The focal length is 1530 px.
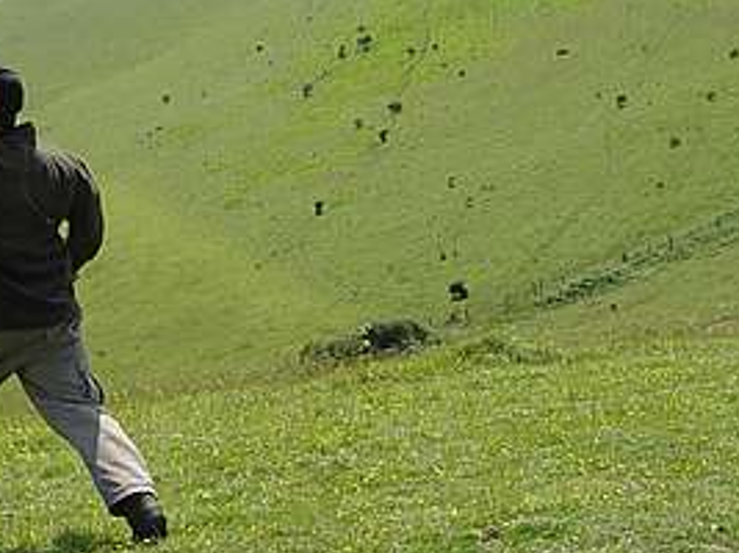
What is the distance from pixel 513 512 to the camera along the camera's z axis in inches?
430

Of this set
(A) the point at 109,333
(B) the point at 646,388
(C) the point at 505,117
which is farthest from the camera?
(C) the point at 505,117

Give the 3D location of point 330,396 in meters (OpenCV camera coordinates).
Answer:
(-0.46, 1.39, 17.88)

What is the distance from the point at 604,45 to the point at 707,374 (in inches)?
2345

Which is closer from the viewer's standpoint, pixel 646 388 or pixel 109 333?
pixel 646 388

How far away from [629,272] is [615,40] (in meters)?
28.5

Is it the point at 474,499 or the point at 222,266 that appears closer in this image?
the point at 474,499

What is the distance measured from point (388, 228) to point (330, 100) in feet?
67.8

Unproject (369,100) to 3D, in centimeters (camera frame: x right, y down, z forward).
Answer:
(0, -883, 7685)

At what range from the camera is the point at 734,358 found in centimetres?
1744

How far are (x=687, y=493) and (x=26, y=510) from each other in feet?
17.6

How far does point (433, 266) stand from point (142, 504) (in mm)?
43529

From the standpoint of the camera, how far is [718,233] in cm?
4990

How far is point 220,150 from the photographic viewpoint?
249ft

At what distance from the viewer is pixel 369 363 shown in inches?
902

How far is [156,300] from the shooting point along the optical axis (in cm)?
5704

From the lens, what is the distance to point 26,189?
10771 mm

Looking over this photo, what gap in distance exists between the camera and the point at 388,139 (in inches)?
2768

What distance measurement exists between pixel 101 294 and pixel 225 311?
6.77 metres

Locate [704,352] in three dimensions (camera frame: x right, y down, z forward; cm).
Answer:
(394, 88, 1855)

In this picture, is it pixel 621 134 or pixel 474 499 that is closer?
pixel 474 499

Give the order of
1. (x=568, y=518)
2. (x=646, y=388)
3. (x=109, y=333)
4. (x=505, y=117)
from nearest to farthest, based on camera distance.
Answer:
1. (x=568, y=518)
2. (x=646, y=388)
3. (x=109, y=333)
4. (x=505, y=117)

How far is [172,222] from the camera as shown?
66667 mm
